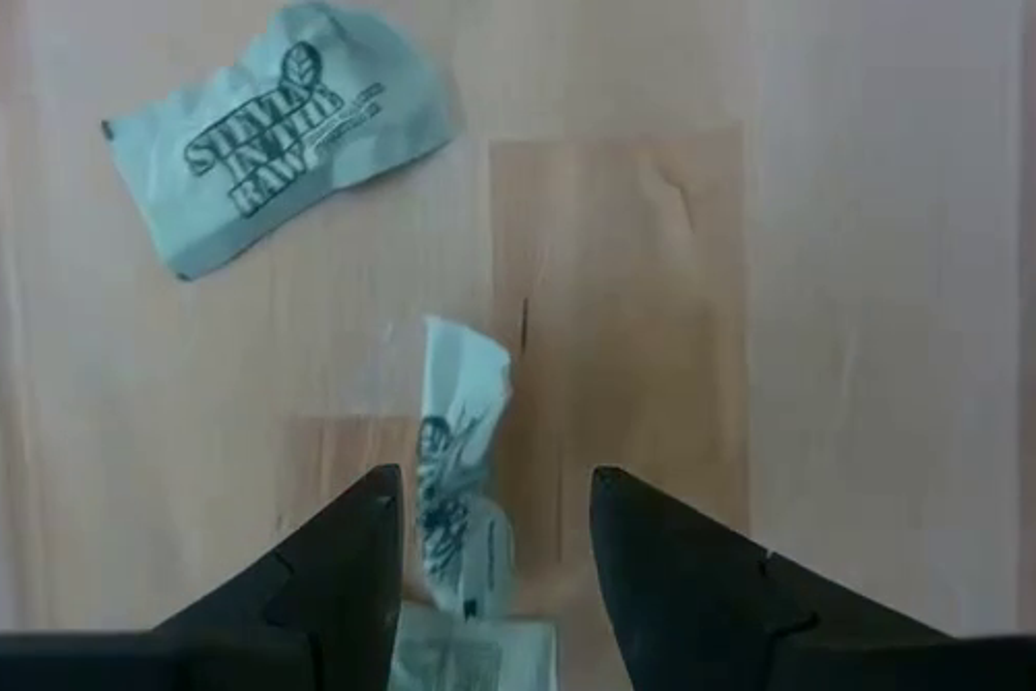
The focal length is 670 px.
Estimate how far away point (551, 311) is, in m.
0.119
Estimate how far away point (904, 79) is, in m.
0.110
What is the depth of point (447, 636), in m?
0.121
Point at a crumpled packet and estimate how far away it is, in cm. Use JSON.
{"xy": [464, 466], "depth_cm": 11.5}
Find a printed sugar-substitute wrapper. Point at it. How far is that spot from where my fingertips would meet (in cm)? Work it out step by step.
Where the fingertips would meet: at (499, 495), depth: about 11.0 cm
Printed sugar-substitute wrapper: at (278, 135), depth: about 11.9 cm
Forward = object depth - fingertip depth = 11.9 - 11.0 = 0.9 cm
Right of the fingertips: about -3.9 cm
Down from the fingertips: about -6.2 cm
Distance = sqrt(forward^2 + right^2 + down^2) = sqrt(0.9^2 + (-3.9)^2 + (-6.2)^2) = 7.4 cm
